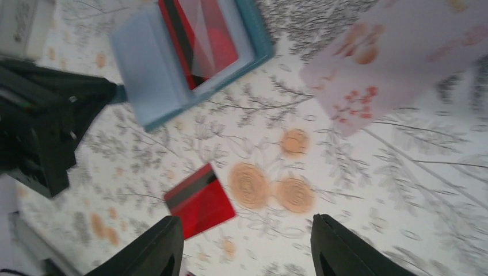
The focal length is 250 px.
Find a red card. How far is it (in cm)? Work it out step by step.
Location: (197, 199)
Opposite edges: (185, 179), (211, 227)
Size in the image = √((211 - 185)² + (227 - 179)²) = 55 px
True size ≈ 5.2 cm
Distance from the camera = focal length × true size / size in the image = 250 × 5.2 / 55 = 23.6 cm
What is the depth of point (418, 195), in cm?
13.9
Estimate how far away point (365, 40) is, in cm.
14.1
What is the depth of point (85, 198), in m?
0.376
